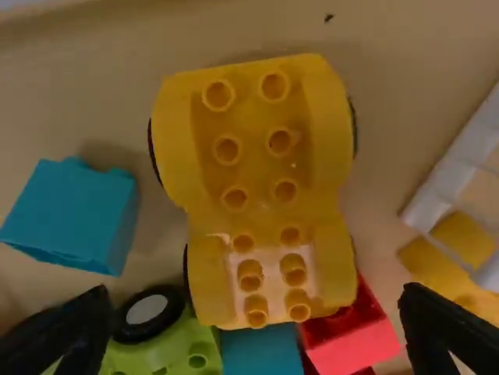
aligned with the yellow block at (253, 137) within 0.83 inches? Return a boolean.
false
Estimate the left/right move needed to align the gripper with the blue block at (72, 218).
2.4 inches left
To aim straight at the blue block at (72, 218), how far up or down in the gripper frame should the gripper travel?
0.9 inches up
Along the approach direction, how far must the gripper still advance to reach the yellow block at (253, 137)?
around 0.7 inches
